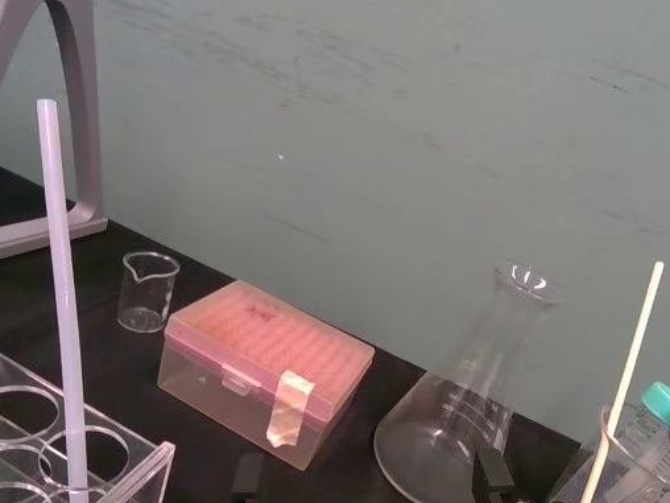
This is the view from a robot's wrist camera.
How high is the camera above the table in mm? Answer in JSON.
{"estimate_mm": 241}
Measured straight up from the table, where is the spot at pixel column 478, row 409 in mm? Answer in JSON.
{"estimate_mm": 71}
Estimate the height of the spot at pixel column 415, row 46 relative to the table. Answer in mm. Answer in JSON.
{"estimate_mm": 248}
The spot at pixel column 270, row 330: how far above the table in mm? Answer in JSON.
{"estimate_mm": 54}
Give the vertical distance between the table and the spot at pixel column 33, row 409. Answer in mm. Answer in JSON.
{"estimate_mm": 0}
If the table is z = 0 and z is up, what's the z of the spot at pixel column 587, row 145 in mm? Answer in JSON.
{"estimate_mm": 213}
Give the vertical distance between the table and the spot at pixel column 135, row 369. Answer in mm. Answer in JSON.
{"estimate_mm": 0}
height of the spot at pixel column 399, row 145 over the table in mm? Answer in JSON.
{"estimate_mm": 132}
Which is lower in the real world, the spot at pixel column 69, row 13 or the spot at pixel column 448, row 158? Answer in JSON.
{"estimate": "spot at pixel column 448, row 158"}
